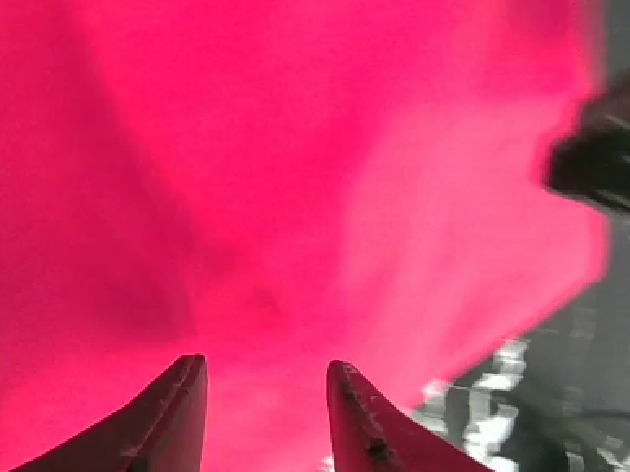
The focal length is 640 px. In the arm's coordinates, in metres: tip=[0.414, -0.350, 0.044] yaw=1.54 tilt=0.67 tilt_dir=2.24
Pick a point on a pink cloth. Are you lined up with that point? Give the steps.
Pink cloth: at (158, 108)
Spot straight below the gripper: (224, 336)
Error right in the picture ≈ -0.014 m
Error up in the picture ≈ 0.058 m
Picture right, in the arm's axes = (cos(yaw), sin(yaw)) = (cos(1.54), sin(1.54)) = (0.031, 1.000)
Picture up, in the arm's axes = (-sin(yaw), cos(yaw)) = (-1.000, 0.031)
Move = error right × picture right + error up × picture up = -0.014 × (0.031, 1.000) + 0.058 × (-1.000, 0.031) = (-0.058, -0.012) m
Goal = tip + move = (0.414, -0.350) + (-0.058, -0.012) = (0.356, -0.362) m
Length of the move = √((-0.058)² + (-0.012)²) = 0.059 m
Lined up (within 0.02 m)? 0.059 ≥ 0.02, so no
